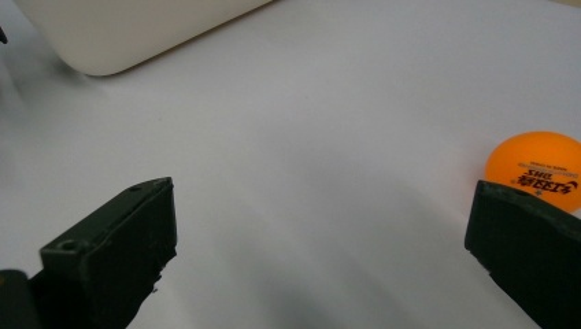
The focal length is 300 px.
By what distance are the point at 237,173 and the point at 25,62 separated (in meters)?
0.257

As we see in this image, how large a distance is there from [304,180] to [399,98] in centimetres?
9.1

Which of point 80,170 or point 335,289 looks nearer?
point 335,289

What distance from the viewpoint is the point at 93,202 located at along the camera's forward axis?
0.172 metres

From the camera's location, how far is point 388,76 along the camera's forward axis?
0.710 ft

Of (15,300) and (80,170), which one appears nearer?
(15,300)

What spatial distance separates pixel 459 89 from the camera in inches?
7.88

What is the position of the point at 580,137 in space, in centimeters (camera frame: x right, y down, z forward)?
(16.4, -1.5, 16.7)

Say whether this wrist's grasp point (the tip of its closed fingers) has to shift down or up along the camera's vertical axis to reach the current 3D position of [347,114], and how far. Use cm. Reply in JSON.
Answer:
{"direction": "up", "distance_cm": 3.9}

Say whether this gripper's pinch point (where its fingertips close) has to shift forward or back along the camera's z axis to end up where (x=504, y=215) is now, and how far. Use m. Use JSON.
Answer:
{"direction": "back", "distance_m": 0.036}

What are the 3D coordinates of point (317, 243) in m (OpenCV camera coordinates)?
(0.013, 0.038, 0.144)

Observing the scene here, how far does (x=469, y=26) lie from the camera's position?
0.806 feet

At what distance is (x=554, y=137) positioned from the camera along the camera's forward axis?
0.418ft

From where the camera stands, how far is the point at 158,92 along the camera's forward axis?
23.0 cm

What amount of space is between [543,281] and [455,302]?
63 millimetres

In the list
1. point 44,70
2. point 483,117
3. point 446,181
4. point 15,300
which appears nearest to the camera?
point 15,300

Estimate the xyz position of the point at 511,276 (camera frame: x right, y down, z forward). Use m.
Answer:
(0.057, 0.029, 0.076)

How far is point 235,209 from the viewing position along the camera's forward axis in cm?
16.1

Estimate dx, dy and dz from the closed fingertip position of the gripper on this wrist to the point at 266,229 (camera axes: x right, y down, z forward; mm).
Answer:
(-21, 27, 39)

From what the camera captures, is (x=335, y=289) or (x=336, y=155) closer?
(x=335, y=289)

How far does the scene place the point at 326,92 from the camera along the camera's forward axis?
0.212 meters

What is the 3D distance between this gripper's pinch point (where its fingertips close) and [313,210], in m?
0.047

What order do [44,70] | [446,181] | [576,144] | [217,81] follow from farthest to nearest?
[44,70], [217,81], [446,181], [576,144]

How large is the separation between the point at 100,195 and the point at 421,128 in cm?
19.7

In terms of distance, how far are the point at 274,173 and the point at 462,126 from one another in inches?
4.62

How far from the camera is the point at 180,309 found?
5.19 inches

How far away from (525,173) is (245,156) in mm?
139
